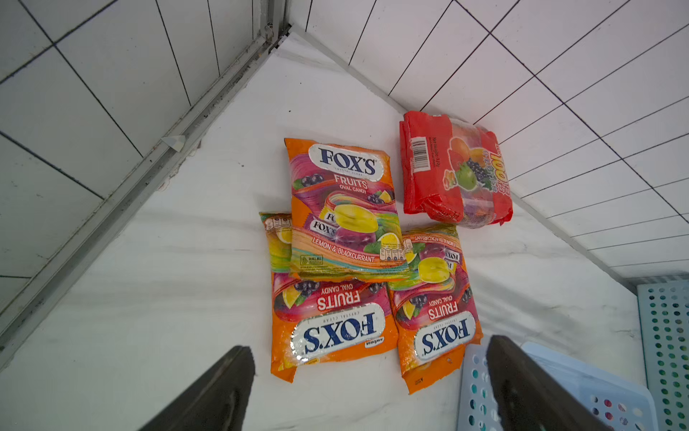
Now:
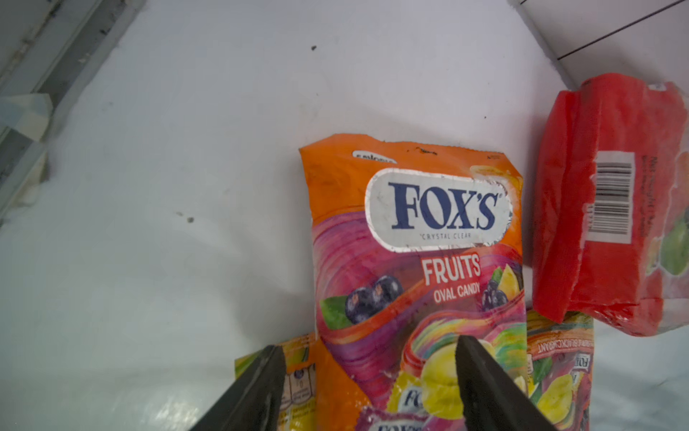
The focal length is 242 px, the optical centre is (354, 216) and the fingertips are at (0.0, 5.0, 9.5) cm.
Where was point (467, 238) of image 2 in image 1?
[360, 175]
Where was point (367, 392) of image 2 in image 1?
[310, 208]
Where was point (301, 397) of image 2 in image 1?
[286, 226]
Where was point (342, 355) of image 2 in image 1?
[300, 196]
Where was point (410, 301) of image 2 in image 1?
[328, 184]
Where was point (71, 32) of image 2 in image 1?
[195, 117]
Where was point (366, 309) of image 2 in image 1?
[309, 182]
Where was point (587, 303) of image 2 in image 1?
[421, 199]
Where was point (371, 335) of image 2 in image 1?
[311, 191]
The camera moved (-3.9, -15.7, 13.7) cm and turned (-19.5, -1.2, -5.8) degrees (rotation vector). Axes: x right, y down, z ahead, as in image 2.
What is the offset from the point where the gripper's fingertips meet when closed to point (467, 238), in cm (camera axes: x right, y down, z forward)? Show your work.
Same point in image 1: (360, 175)
Lens distortion: small
Without the rotation = (360, 175) rotated by (19.5, 1.2, 5.8) degrees = (375, 83)
Shift in y = 83 - 238 = -155 px
Pixels from centre = 83 - 216 = -133 px
Depth = (focal length × move down - pixels from centre × move ahead) / shift = (242 × (-15.7) - (-133) × 13.7) / (-155) = (-3799.4 - (-1822.1)) / (-155) = -1977.3 / (-155) = 12.8 cm
Right of the camera = (x - centre x) × depth / focal length = (467 - 354) × 12.8 / 242 = 6.0 cm
Down from the camera = (y - centre y) × depth / focal length = (238 - 216) × 12.8 / 242 = 1.2 cm
From the fingertips = (right, down, depth) - fingertips = (6.0, 1.2, 12.8) - (0.0, 5.0, 9.5) = (6.0, -3.8, 3.3) cm
Would the fingertips close on that exact spot? no
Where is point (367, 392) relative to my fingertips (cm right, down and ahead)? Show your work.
Same point in image 1: (310, 208)
Lens distortion: small
Without the rotation = (310, 208) rotated by (19.5, 1.2, 5.8) degrees = (318, 117)
Shift in y = 117 - 392 = -275 px
Pixels from centre = 117 - 216 = -99 px
Depth = (focal length × move down - pixels from centre × move ahead) / shift = (242 × (-15.7) - (-99) × 13.7) / (-275) = (-3799.4 - (-1356.3)) / (-275) = -2443.1 / (-275) = 8.9 cm
Right of the camera ≈ 0.5 cm
Down from the camera ≈ 6.0 cm
From the fingertips = (right, down, depth) - fingertips = (0.5, 6.0, 8.9) - (0.0, 5.0, 9.5) = (0.5, 1.0, -0.6) cm
Would the fingertips close on that exact spot? yes
